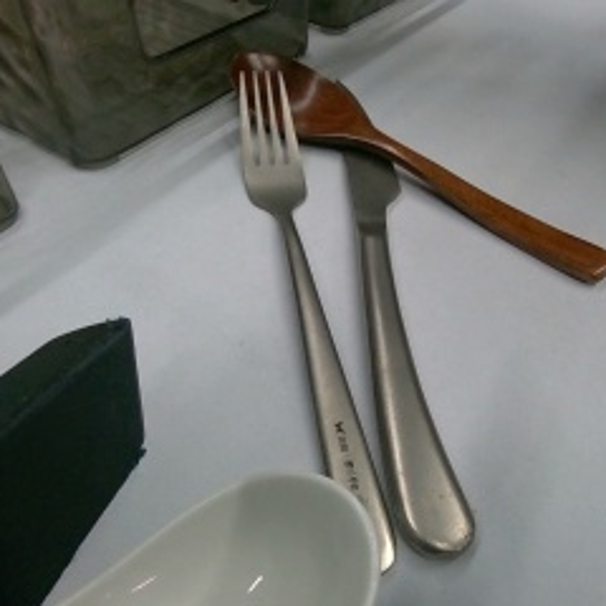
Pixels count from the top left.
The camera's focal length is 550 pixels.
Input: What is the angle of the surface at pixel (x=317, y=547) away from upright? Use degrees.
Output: 50 degrees
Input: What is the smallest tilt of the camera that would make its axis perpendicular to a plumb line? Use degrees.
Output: 49 degrees
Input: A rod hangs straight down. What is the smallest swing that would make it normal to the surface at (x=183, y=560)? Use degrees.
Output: 57 degrees
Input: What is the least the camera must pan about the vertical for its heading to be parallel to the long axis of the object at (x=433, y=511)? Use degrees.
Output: 3 degrees
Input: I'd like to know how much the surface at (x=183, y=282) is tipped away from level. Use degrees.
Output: 0 degrees
